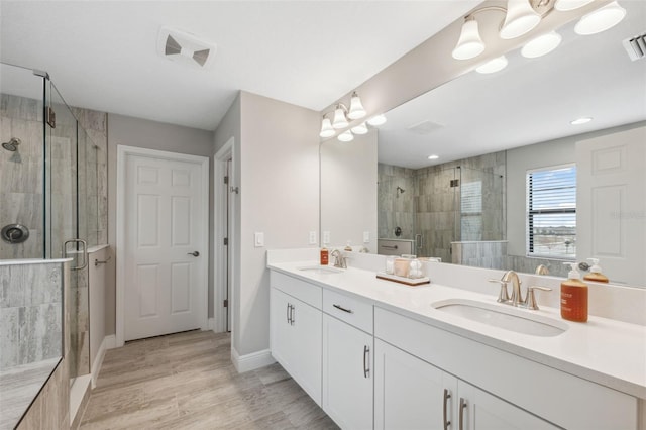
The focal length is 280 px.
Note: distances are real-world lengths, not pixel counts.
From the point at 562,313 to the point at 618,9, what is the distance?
3.77ft

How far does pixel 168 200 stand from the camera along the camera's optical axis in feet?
10.4

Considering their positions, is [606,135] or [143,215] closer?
[606,135]

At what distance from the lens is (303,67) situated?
6.60 ft

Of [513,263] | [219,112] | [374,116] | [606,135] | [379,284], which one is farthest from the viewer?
[219,112]

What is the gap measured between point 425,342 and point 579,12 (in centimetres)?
146

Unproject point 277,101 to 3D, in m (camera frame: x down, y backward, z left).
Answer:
(-1.04, -2.53, 0.42)

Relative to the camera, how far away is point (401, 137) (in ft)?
6.48

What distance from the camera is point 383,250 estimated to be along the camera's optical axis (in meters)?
2.12

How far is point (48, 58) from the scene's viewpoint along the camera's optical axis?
1.89m

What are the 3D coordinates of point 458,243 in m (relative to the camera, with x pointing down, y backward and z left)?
(0.17, -1.62, -0.80)

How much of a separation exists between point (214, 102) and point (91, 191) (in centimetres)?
146

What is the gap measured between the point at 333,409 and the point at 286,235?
1394 mm

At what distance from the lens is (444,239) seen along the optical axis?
170cm

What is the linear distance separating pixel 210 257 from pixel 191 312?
67cm

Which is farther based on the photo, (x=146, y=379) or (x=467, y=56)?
(x=146, y=379)

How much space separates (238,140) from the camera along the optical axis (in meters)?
2.41

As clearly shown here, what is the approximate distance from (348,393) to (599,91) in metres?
1.76

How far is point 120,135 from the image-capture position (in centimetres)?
288

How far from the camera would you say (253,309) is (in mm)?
2404

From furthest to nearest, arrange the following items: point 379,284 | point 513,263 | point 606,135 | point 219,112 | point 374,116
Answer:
point 219,112 → point 374,116 → point 379,284 → point 513,263 → point 606,135

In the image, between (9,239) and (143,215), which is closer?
(9,239)

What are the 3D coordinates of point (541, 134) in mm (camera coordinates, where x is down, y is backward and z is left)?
(-361, -1242, -983)
